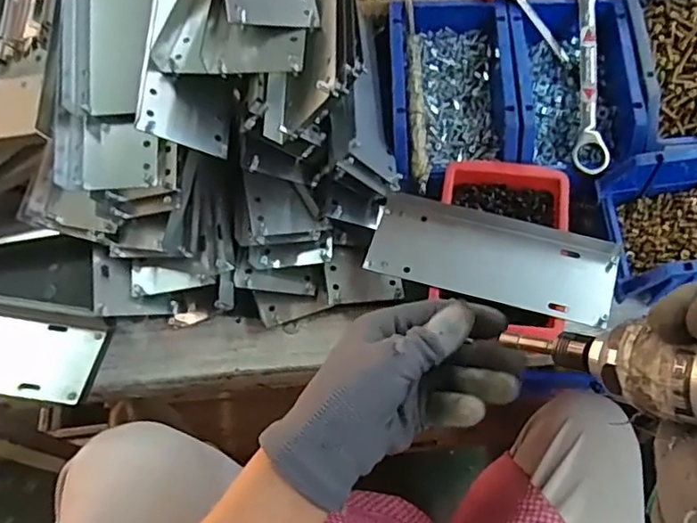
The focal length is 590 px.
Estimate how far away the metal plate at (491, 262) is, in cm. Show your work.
Edges: (375, 226), (614, 291)
True span ≈ 18.4 cm
Apparent span = √((614 − 375)² + (291 − 226)²) = 248 px
Distance from the camera = focal length × true span ÷ apparent span = 590 × 18.4 ÷ 248 = 43.8 cm
